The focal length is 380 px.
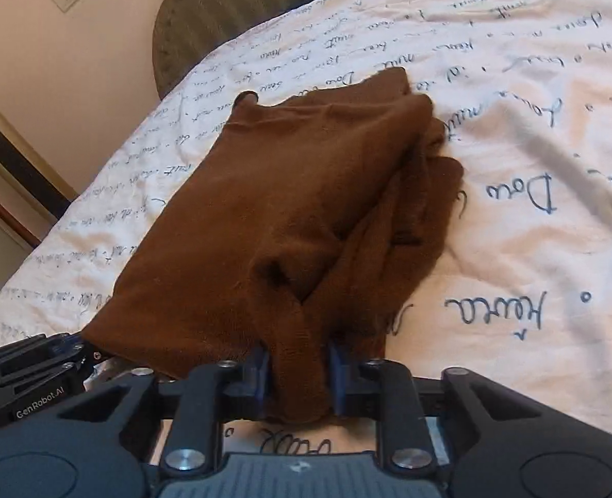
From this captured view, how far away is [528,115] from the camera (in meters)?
0.171

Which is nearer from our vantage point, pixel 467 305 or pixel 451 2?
pixel 467 305

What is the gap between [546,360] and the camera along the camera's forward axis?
110mm

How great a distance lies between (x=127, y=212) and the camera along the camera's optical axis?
434 millimetres

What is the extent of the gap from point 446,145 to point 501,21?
195 millimetres

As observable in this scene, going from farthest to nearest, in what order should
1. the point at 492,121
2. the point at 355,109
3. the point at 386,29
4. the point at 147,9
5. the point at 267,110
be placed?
the point at 147,9 > the point at 386,29 > the point at 267,110 > the point at 355,109 > the point at 492,121

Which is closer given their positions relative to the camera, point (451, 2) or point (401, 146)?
point (401, 146)

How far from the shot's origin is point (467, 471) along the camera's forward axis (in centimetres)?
5.2

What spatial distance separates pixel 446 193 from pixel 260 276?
0.093 metres

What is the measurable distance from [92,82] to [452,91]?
118.1 centimetres

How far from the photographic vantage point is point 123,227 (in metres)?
0.409

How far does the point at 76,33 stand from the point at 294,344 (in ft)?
4.260

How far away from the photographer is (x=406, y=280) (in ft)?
0.510

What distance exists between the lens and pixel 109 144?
1.121m

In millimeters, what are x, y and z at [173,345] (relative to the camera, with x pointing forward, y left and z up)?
(165, 61, -44)

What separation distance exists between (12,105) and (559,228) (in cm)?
141.8

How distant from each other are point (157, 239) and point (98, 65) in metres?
1.104

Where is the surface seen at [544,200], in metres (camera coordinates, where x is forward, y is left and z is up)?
(0.148, -0.107, 0.022)

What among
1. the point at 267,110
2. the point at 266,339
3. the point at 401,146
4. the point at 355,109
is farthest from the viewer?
the point at 267,110

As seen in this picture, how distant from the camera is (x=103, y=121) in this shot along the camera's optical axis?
3.552ft

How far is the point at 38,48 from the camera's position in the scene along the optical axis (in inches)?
35.28

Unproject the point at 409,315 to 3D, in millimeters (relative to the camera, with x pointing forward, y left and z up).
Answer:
(153, -43, -27)
